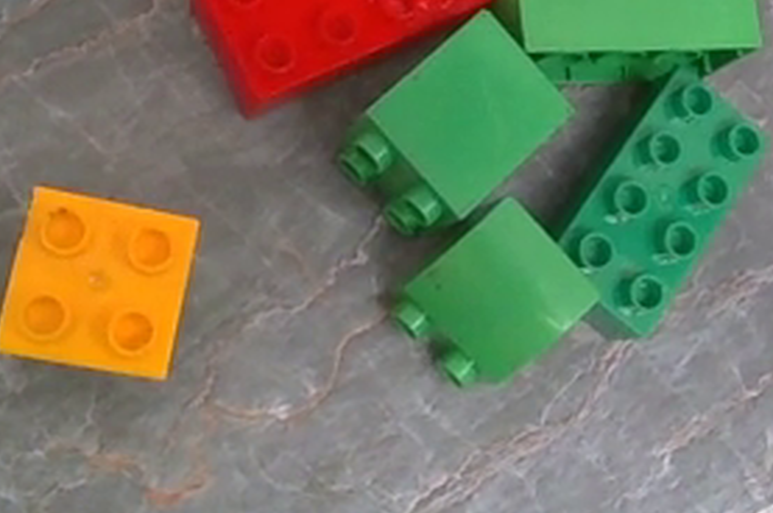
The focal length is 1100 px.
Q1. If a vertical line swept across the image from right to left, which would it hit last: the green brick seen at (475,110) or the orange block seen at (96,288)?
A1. The orange block

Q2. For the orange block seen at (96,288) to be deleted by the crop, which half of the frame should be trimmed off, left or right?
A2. Left

